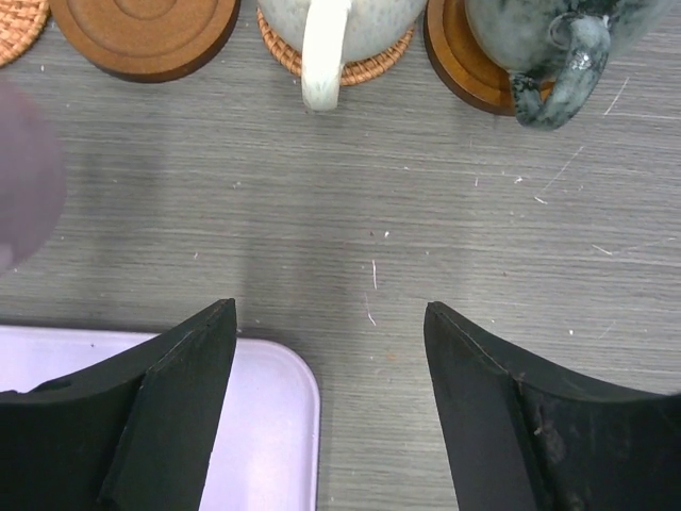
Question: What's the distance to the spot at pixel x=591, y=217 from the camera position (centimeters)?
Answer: 25.1 cm

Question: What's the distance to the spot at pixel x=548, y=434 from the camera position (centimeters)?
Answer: 6.3 cm

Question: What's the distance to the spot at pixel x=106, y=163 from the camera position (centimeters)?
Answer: 24.8 cm

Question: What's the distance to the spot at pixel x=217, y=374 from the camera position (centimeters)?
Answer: 12.7 cm

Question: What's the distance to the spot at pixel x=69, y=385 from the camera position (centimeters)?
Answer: 7.5 cm

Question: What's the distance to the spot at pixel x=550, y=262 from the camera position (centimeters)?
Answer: 24.9 cm

